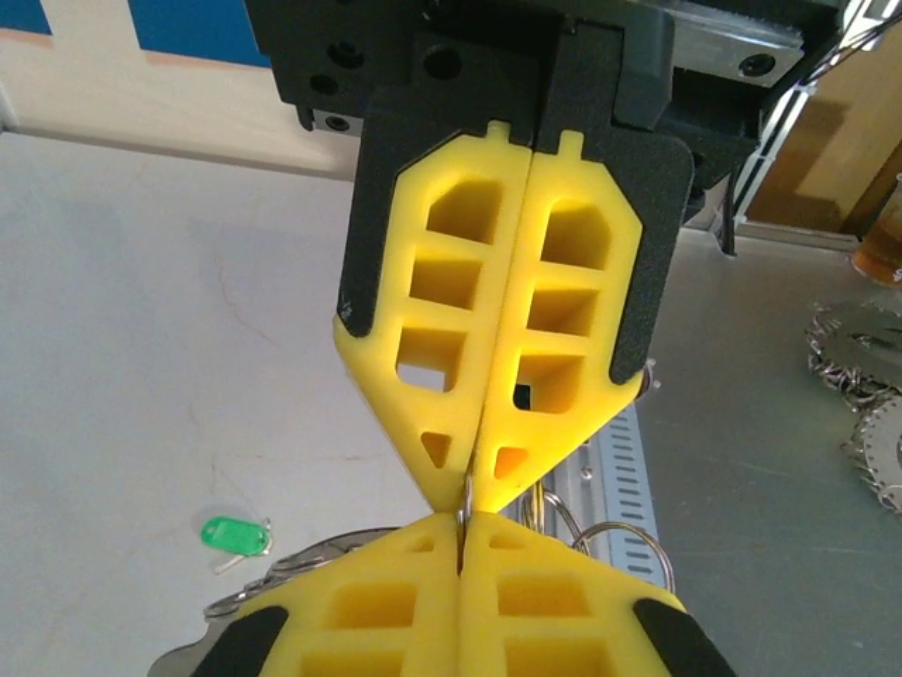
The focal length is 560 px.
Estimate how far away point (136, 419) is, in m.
0.457
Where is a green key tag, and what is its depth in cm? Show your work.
Pixel: (236, 533)
Edge pixels: (202, 529), (270, 544)
Apparent size = √((270 − 202)² + (544 − 529)²) = 70 px
True size ≈ 5.1 cm
Depth = focal length × true size ÷ apparent size = 560 × 5.1 ÷ 70 = 40.8 cm
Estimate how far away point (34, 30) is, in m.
0.691
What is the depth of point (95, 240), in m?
0.616
